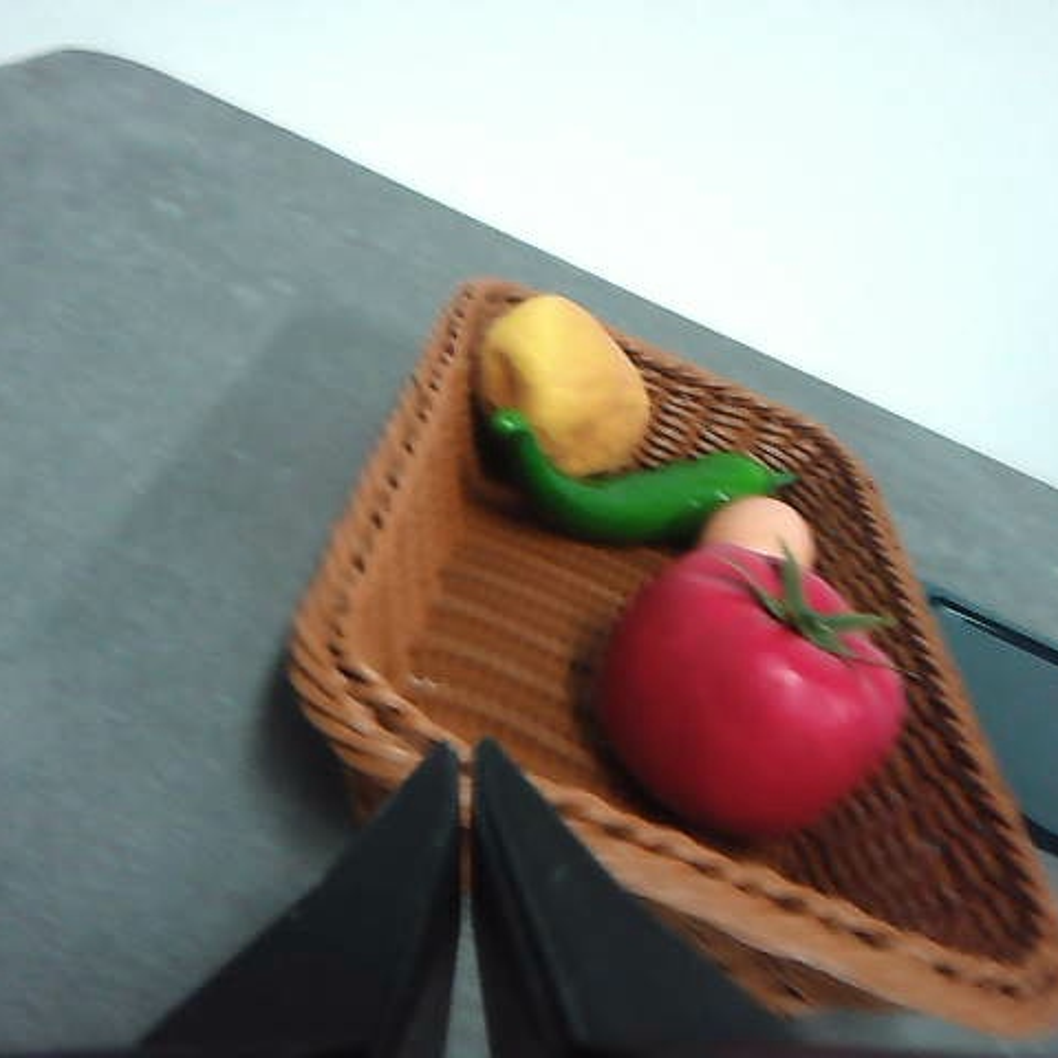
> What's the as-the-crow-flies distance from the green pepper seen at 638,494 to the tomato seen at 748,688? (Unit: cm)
Around 15.2 centimetres
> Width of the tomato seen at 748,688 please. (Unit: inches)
Around 2.9 inches
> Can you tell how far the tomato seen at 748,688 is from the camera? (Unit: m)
Around 0.252 metres
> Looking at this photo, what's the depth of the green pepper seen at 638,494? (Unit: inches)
Around 15.5 inches
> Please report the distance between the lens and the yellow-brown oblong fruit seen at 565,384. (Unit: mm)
Around 357 millimetres
